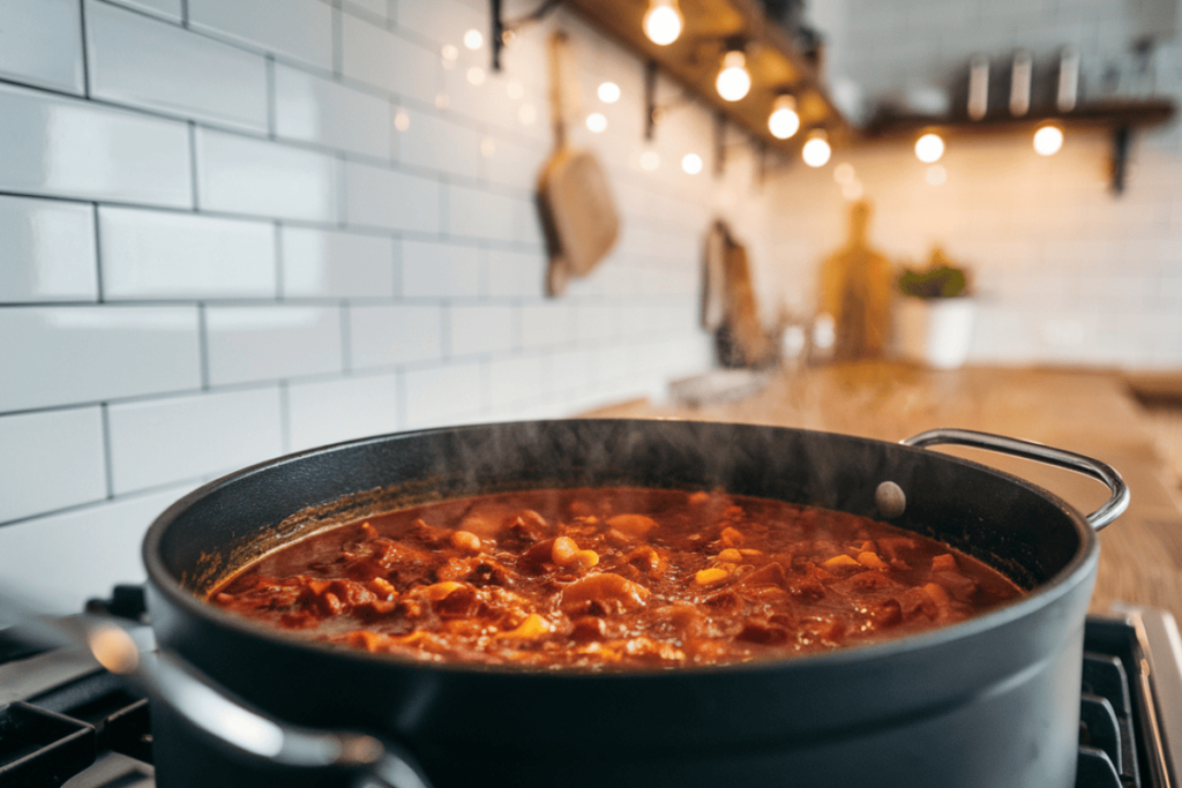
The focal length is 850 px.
how wide the white flower pot near [934, 330] is, in meters? Just the number. -> 0.16
how far is it the hanging wooden cutting board near [574, 192] to the white flower pot near [934, 330]
Report lengths in meters. Just the number. -> 1.12
what depth is the white flower pot near [934, 330] at
Report lengths in meters. Just the number. -> 1.97
What's the biggest dimension of the hanging wooden cutting board near [574, 192], in meters? Just the number. -> 0.36
